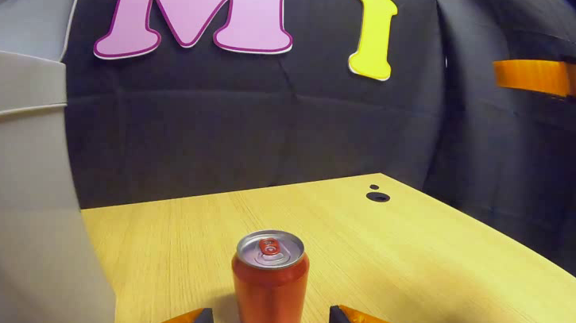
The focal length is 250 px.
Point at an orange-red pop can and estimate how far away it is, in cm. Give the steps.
Pixel: (271, 287)
Opposite edges: (234, 285), (307, 285)
Span in pixels = 307 − 234 = 73 px
Actual span ≈ 6.1 cm
Depth = focal length × actual span / span in pixels = 250 × 6.1 / 73 = 20.9 cm
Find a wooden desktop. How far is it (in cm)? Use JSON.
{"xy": [399, 259], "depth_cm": 36.0}
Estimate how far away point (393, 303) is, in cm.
27.6
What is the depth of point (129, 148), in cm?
42.3
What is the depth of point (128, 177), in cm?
45.5
